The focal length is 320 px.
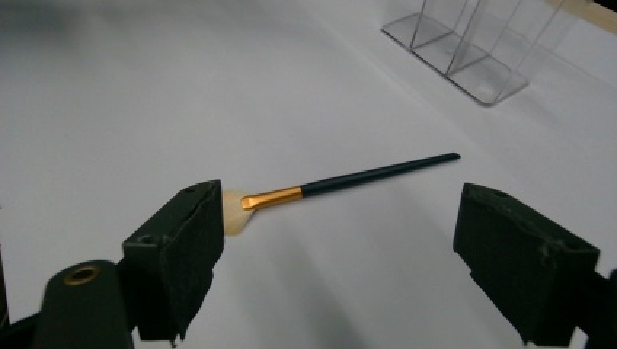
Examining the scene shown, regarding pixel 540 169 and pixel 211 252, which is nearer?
pixel 211 252

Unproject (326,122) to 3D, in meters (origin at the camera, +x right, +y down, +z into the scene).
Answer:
(0.013, -0.037, 0.230)

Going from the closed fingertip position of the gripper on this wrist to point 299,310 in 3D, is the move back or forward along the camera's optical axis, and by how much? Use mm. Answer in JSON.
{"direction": "forward", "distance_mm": 45}

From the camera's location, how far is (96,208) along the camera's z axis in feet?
0.62

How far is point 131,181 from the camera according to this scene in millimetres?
201

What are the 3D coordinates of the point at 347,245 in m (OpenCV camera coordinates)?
(0.022, 0.040, 0.177)

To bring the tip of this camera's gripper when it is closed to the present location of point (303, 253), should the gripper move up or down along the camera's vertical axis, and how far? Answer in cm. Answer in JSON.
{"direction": "down", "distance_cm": 3.7}

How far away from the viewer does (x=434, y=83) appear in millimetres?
255

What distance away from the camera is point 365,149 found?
21.6cm

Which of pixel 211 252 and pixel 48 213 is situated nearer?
pixel 211 252

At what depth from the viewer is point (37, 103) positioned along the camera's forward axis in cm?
24.0

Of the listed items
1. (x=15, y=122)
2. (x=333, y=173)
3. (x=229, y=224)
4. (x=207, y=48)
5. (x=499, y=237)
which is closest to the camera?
(x=499, y=237)

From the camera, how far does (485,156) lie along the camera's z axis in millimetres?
214

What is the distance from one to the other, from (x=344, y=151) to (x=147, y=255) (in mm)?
165

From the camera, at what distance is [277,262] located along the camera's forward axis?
171 millimetres

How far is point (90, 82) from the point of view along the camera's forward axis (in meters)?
0.26

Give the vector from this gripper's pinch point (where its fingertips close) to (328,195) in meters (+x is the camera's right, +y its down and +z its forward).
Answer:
(0.003, 0.006, 0.083)

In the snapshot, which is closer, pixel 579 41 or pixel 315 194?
pixel 315 194

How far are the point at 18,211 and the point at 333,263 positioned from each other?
0.19m

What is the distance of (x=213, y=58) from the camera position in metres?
0.27

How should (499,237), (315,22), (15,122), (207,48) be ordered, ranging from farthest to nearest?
(315,22)
(207,48)
(15,122)
(499,237)

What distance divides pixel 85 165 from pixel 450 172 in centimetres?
24.1

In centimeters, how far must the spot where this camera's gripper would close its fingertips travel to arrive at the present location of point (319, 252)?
7.2

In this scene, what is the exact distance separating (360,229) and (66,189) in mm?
184

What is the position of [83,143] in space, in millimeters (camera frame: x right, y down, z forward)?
(-157, -22, 219)

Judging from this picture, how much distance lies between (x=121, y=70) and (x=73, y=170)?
0.337 feet

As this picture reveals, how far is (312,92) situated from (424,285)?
16.0 cm
